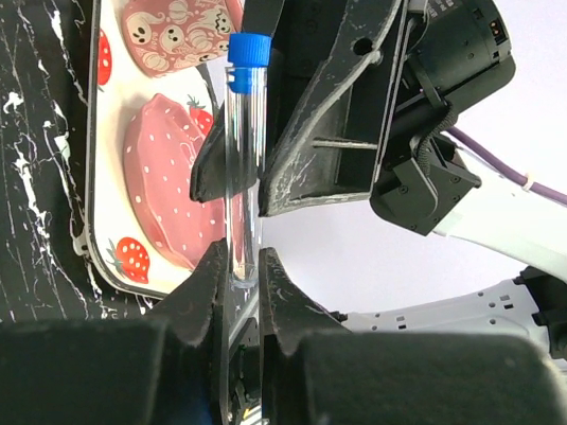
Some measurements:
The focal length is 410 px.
### To bring the blue-capped tube near <248, 48> to the strawberry plate near <149, 235>, is the motion to the right or to the left in the image?
left

### To reach the blue-capped tube near <248, 48>, which vertical direction in the picture must the strawberry plate near <149, 235> travel?
up

### I'm curious, is the blue-capped tube near <248, 48> narrower than 3 cm?
Yep.

